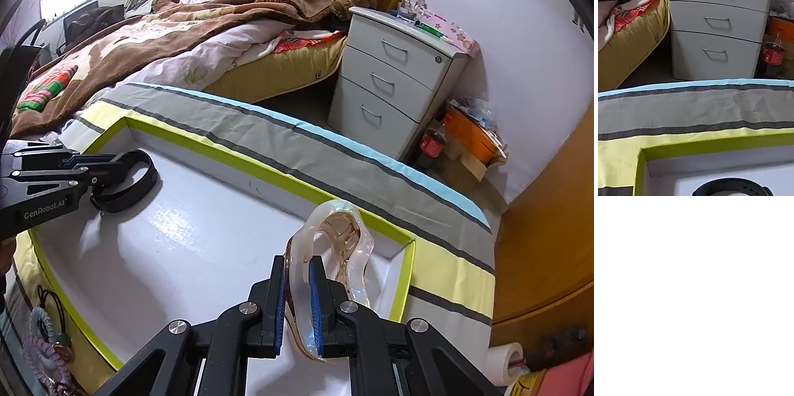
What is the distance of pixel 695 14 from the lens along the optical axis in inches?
33.09

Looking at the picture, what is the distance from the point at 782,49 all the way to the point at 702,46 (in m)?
0.380

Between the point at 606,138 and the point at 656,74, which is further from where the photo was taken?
the point at 656,74

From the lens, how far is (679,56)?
0.993m

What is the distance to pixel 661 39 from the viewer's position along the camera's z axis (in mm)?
869

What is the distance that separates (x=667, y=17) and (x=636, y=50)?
23.2 cm

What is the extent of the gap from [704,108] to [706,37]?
2.488 ft

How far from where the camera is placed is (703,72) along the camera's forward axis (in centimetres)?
101.7

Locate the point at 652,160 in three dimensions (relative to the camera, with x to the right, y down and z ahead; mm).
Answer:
(-27, 38, 126)

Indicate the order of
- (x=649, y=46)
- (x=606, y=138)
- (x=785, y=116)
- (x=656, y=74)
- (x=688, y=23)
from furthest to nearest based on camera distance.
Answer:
(x=656, y=74), (x=688, y=23), (x=649, y=46), (x=785, y=116), (x=606, y=138)

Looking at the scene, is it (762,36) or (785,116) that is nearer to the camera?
(785,116)

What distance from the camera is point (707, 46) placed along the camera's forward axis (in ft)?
3.035

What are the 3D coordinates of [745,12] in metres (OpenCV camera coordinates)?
(0.184, -0.348, 0.780)

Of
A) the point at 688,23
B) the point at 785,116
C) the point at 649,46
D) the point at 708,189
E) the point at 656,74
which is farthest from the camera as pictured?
the point at 656,74

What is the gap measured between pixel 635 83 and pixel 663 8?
0.389m

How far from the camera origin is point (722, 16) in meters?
0.819

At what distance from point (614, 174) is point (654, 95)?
3.50 inches

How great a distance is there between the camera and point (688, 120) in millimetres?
182

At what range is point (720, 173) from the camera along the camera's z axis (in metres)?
0.140

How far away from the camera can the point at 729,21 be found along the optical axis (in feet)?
2.706

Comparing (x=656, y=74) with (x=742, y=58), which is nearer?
(x=742, y=58)

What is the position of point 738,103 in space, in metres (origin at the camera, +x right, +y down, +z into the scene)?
(0.040, 0.004, 0.201)

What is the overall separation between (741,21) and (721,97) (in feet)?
2.291
